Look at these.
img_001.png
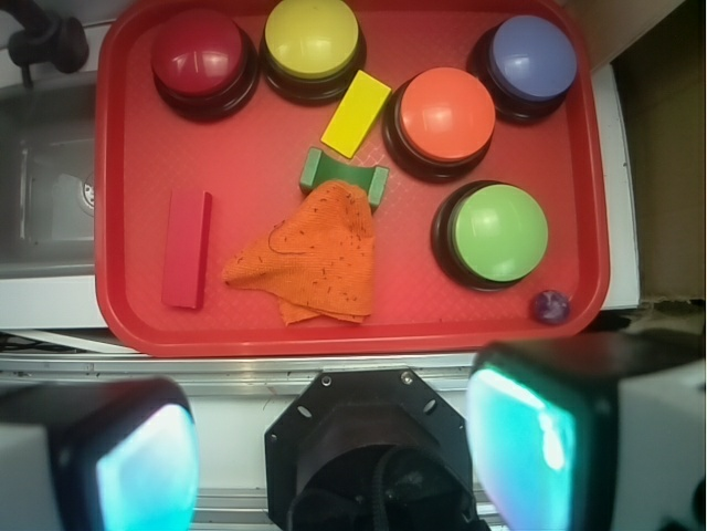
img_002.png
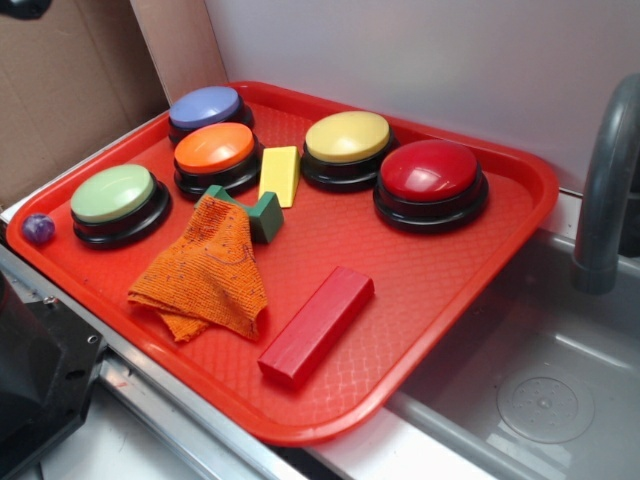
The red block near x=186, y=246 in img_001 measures 31mm across.
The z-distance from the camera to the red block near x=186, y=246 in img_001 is 276mm.
